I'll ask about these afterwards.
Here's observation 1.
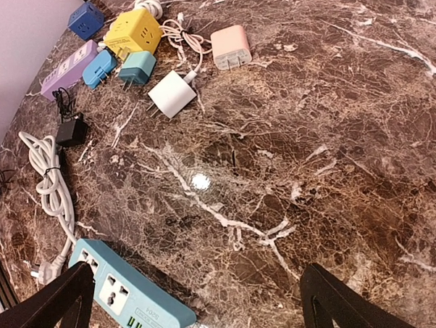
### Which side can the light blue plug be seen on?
Left

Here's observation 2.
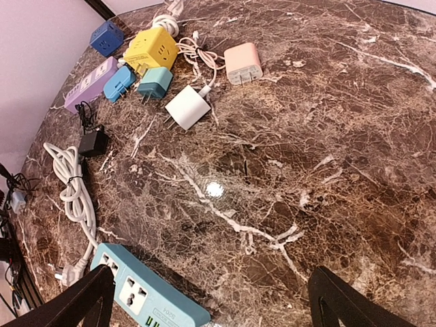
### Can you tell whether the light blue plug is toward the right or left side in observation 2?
Left

